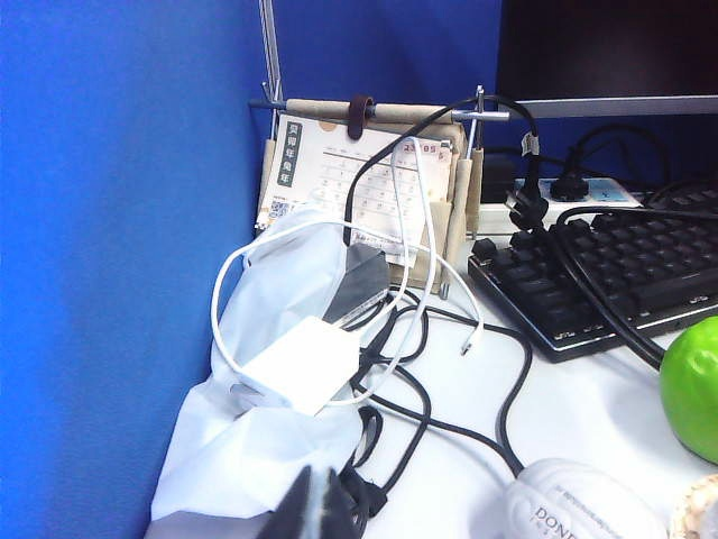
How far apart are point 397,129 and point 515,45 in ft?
0.41

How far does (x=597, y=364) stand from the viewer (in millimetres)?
362

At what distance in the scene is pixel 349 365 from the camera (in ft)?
1.07

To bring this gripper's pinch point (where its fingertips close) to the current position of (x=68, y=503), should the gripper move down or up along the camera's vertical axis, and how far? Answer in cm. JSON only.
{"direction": "down", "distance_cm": 5.3}

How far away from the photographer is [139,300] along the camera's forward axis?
26.3 cm

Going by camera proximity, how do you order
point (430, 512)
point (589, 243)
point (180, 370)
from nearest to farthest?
point (430, 512), point (180, 370), point (589, 243)

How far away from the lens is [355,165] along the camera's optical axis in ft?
1.51

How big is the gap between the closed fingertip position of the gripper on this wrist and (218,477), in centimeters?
12.6

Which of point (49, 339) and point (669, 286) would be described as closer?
point (49, 339)

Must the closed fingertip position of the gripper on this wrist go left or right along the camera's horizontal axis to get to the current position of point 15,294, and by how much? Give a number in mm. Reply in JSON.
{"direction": "left", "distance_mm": 113}

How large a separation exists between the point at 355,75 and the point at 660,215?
360mm

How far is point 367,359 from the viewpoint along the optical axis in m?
0.36

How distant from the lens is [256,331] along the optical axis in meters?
0.36

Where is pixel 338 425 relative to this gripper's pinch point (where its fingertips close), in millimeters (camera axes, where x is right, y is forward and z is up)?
(-7, 176, -44)

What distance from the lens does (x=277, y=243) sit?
44.1 centimetres

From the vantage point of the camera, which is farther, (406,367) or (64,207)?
(406,367)

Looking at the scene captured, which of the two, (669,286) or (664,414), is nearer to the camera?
(664,414)

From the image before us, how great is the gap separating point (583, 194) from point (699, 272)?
0.578 ft

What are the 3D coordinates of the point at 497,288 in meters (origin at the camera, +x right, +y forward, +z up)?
(0.106, 0.417, -0.014)

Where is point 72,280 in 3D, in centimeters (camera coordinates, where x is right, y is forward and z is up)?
(-12.1, 21.0, -0.4)

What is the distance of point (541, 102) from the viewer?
0.46m

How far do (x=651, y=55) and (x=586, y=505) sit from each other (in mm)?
399

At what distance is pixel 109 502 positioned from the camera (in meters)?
0.23

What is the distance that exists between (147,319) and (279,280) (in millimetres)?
129

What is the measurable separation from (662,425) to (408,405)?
0.503 feet

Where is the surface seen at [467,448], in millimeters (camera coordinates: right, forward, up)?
(58, 300, -104)

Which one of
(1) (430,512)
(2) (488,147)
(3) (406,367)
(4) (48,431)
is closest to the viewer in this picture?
(4) (48,431)
